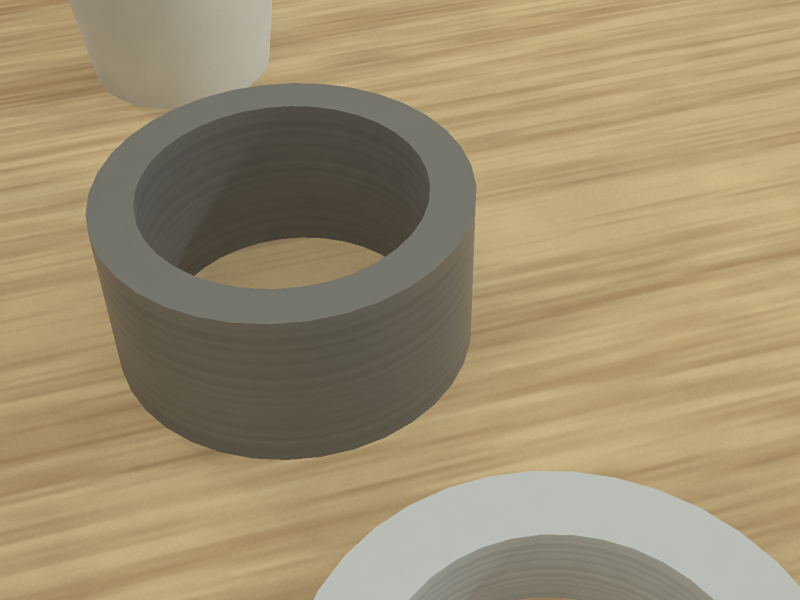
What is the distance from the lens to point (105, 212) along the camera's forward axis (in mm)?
299

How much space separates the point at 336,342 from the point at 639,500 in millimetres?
77

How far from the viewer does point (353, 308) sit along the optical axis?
272mm

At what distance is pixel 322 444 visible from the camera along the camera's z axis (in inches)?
11.77

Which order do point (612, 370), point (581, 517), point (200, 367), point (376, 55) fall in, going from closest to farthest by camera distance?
point (581, 517) → point (200, 367) → point (612, 370) → point (376, 55)

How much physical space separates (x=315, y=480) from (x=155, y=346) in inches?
2.04

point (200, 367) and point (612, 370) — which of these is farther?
point (612, 370)

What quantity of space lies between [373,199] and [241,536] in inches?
4.34

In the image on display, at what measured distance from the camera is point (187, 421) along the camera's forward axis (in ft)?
0.987

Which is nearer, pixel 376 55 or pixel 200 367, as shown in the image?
pixel 200 367

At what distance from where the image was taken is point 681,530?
0.255 metres

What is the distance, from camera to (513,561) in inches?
10.23

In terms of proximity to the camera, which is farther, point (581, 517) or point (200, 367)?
point (200, 367)

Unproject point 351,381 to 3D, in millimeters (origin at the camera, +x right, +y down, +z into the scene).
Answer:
(-12, 20, 287)

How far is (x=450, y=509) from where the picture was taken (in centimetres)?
26.0

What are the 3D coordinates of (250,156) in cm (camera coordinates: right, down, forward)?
(-4.3, -4.1, 34.2)

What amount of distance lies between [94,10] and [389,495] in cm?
20.1

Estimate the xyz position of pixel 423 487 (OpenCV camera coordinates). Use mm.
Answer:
(6, 46, 294)

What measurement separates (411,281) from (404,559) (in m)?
0.065

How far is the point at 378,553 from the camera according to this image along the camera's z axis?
0.252 metres

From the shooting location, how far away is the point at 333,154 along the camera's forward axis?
34.2cm

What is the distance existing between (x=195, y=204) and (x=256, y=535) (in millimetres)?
103

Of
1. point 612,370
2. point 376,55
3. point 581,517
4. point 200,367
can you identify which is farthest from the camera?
point 376,55
